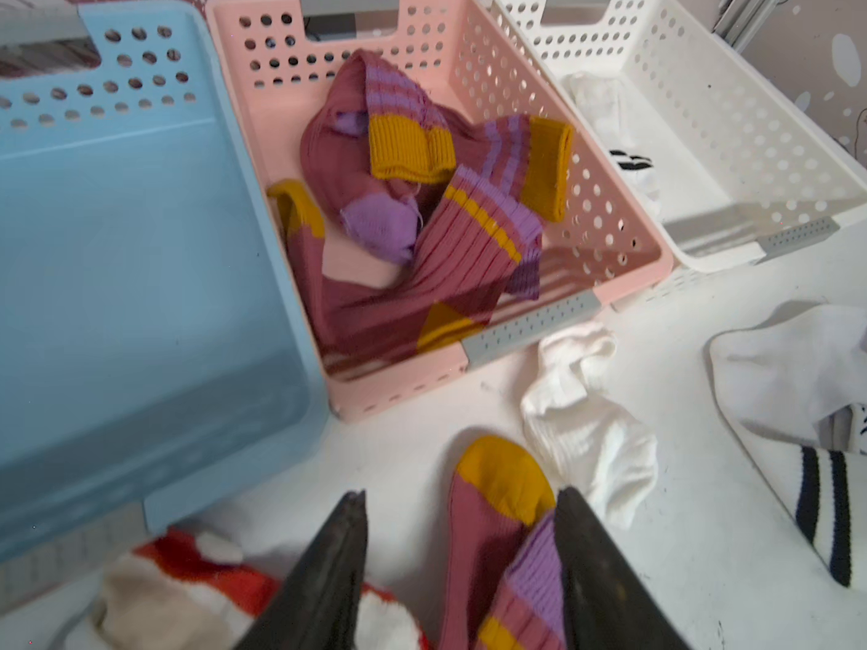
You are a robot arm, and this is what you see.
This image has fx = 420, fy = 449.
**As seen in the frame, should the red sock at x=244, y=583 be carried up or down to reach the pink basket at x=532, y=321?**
up

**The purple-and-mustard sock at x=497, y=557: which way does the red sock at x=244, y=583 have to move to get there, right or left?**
right

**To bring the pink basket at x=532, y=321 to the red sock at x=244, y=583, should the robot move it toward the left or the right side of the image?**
left

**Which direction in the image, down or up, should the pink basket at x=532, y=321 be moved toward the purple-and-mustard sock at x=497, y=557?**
down

